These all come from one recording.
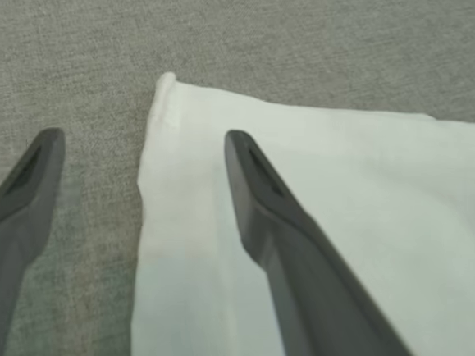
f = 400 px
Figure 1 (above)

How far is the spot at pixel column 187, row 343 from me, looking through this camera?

10.8 cm

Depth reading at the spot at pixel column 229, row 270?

11.7 cm

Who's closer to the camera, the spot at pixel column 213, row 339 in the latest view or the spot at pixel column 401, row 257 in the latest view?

the spot at pixel column 213, row 339 in the latest view

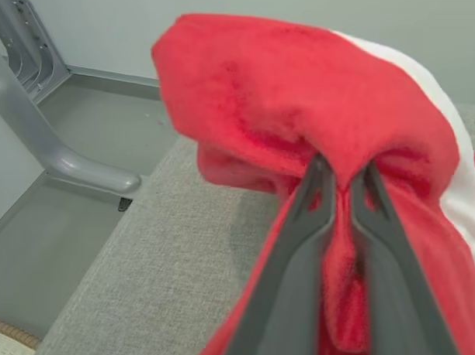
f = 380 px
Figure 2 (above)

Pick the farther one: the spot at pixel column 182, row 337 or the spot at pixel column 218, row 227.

the spot at pixel column 218, row 227

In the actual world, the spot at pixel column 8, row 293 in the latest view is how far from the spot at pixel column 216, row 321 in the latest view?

50.5 cm

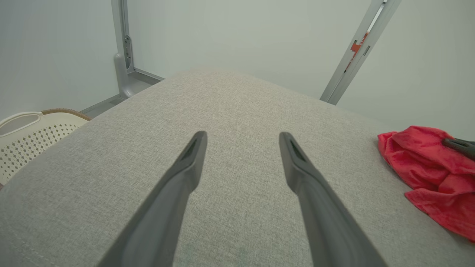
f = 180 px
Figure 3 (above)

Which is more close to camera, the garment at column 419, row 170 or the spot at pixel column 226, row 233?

the spot at pixel column 226, row 233

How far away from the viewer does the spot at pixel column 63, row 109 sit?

50.9 cm

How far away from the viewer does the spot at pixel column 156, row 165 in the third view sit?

21.1 cm

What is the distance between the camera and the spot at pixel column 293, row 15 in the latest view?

63.6 cm

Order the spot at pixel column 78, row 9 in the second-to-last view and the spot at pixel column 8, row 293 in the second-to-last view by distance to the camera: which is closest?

the spot at pixel column 8, row 293 in the second-to-last view

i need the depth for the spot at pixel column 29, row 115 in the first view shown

11.6 cm

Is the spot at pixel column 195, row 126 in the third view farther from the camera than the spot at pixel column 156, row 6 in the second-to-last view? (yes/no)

no

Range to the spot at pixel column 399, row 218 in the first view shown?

14.0 cm

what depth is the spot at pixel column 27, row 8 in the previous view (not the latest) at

77.4 cm

